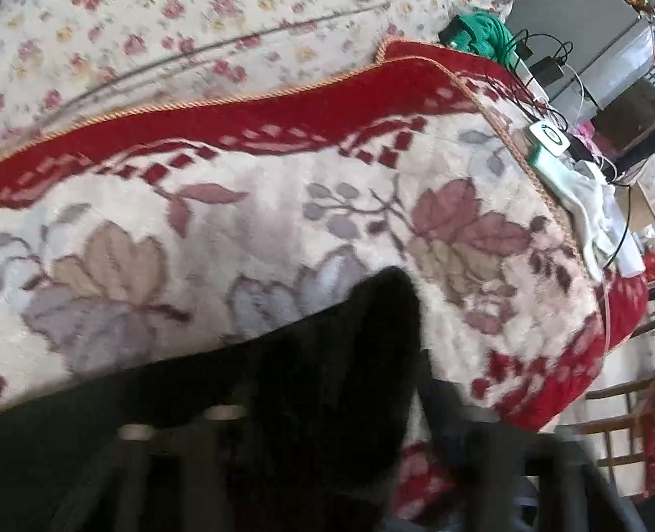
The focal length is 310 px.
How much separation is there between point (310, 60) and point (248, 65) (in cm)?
8.7

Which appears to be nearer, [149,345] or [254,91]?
[149,345]

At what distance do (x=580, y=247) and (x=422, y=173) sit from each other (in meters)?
0.206

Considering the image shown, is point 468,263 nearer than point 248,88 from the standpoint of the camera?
Yes

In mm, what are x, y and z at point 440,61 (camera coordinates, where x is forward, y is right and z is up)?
(361, 160, 311)

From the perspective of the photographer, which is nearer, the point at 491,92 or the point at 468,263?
the point at 468,263

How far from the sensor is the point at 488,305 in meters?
0.271

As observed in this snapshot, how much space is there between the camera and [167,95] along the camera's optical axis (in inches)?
11.65

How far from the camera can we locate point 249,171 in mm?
271

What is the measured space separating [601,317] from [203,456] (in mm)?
377

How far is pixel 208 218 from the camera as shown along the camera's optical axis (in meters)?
0.224

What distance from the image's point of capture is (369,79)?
365 mm

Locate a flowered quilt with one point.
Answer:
(204, 24)

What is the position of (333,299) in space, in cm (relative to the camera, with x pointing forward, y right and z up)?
(22.3, 0.4, -2.5)

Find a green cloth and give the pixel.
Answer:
(483, 33)

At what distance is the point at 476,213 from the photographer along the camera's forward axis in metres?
0.291

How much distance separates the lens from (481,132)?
30.3 cm

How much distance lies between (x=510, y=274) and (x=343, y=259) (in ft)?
0.557

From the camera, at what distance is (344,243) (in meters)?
0.256
